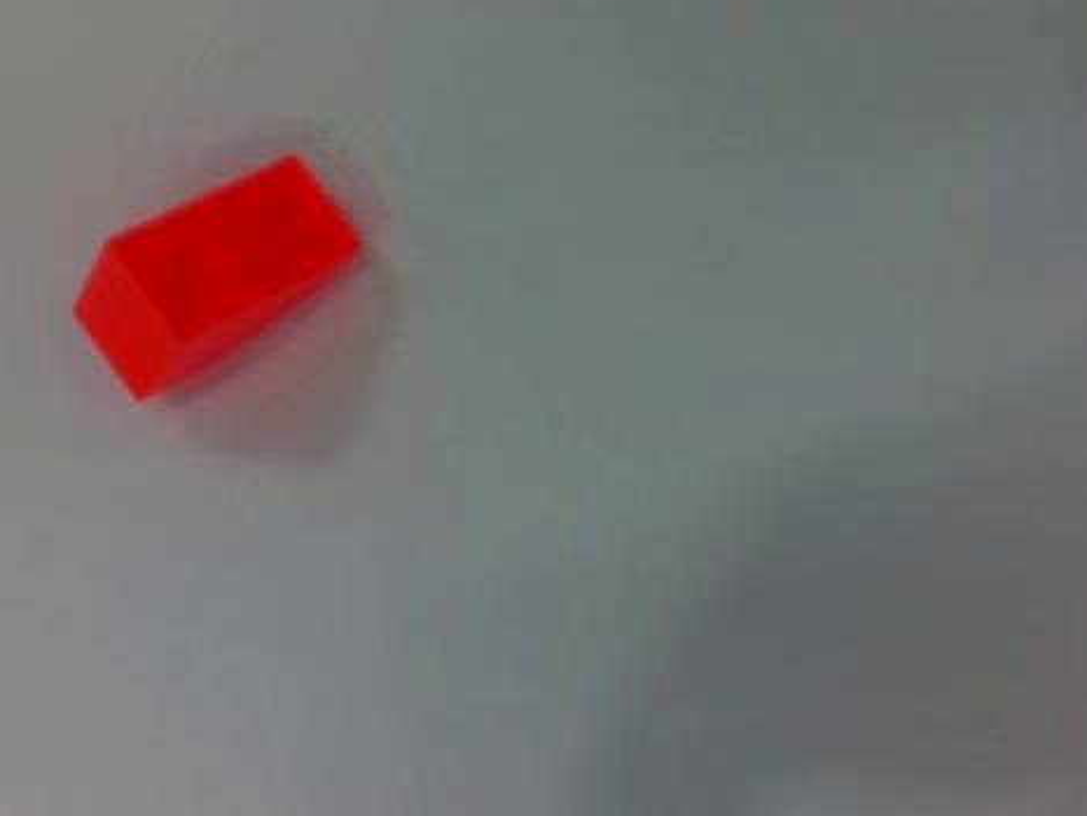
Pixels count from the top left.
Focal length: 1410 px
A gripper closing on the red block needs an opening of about 0.7 inches.
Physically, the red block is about 1.4 inches in length.
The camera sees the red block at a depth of 6.8 inches.
